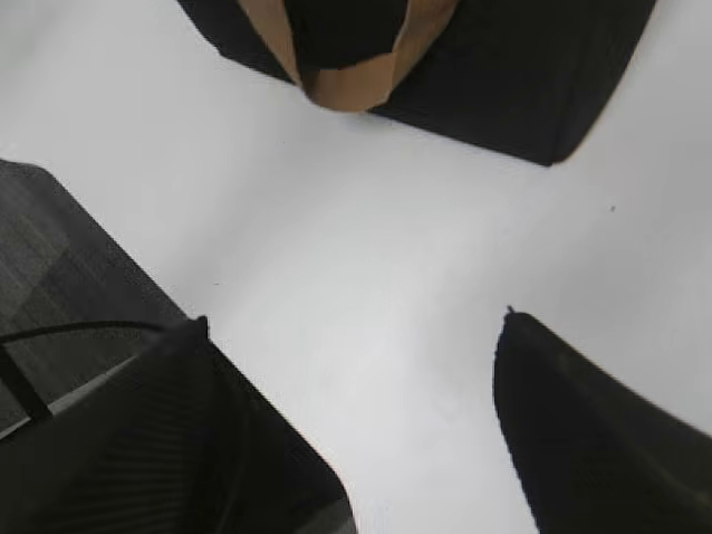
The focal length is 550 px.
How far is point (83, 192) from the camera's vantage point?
415 millimetres

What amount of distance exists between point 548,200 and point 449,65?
10.7 centimetres

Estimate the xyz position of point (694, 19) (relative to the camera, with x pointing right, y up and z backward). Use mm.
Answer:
(184, 134, -293)

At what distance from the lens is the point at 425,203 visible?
0.334 metres

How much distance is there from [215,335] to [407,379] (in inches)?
5.29

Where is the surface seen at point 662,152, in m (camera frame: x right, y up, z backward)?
(0.166, 0.062, -0.296)

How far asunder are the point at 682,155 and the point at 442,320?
157 millimetres

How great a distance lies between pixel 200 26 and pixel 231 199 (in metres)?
0.116

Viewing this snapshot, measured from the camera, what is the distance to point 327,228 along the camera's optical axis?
35.3 centimetres

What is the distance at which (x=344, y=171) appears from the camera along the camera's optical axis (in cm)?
35.2

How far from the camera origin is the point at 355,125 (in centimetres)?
35.1

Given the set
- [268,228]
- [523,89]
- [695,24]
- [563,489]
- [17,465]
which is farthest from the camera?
[268,228]

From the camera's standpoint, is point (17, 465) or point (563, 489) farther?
point (563, 489)

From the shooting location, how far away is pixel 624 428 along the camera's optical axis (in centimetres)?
7.7

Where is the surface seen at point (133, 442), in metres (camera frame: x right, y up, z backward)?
(-0.034, -0.026, -0.084)

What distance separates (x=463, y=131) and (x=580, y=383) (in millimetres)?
238

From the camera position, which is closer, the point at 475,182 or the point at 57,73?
the point at 475,182

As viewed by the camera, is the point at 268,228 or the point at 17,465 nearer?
the point at 17,465

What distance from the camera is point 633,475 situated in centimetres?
6.9

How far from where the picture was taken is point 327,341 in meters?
0.349

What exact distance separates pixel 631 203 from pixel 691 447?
0.257 meters

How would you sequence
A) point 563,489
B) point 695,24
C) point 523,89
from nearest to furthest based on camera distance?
point 563,489, point 523,89, point 695,24

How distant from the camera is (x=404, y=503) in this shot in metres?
0.330
